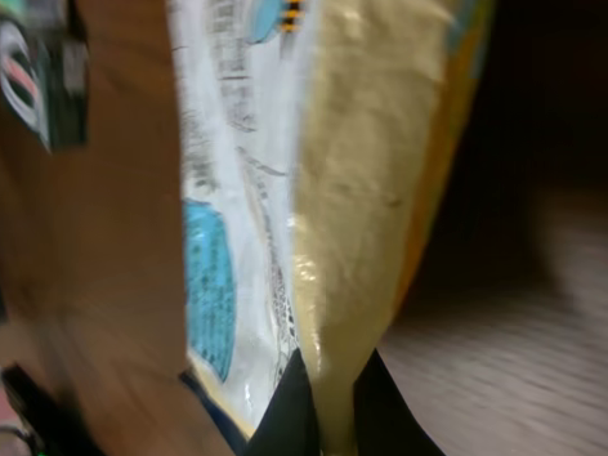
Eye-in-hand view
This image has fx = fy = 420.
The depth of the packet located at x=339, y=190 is 0.083 m.
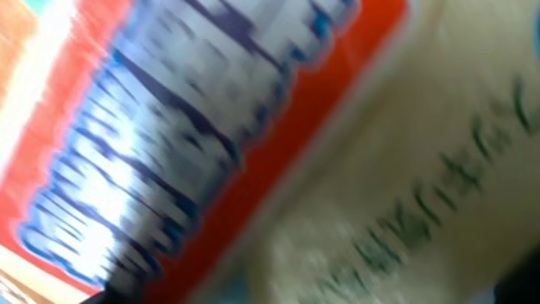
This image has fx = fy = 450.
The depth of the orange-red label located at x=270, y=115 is 0.071 m.
